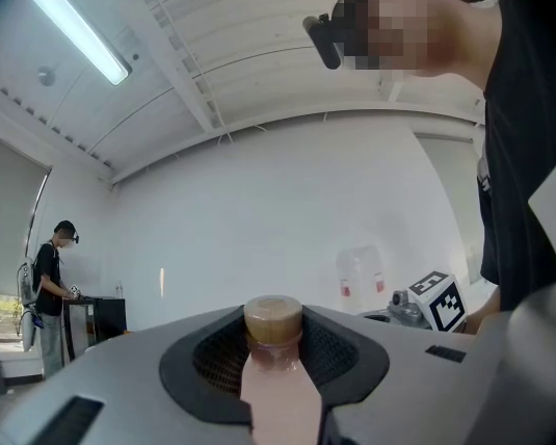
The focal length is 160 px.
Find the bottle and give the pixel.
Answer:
(274, 395)

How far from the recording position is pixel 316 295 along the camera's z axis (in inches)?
42.86

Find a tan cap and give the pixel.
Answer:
(274, 320)

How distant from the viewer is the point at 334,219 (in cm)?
124.7

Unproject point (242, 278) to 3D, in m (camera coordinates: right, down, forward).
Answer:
(-0.288, 0.457, 1.216)

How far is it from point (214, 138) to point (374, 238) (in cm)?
210.0

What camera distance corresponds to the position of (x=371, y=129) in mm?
1487

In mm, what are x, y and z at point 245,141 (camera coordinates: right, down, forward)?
(-362, -936, 1689)

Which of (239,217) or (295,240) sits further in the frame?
(239,217)

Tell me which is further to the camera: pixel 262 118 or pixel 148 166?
pixel 148 166

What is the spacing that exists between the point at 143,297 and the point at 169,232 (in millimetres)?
825

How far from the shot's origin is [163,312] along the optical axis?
3.969ft

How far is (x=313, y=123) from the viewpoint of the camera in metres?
1.625

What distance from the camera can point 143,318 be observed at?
1.211 meters

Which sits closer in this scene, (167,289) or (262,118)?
(167,289)

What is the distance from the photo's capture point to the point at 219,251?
1.322m

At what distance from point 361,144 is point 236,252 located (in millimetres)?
1622

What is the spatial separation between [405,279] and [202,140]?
97.60 inches

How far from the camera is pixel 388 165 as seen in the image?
132.3cm
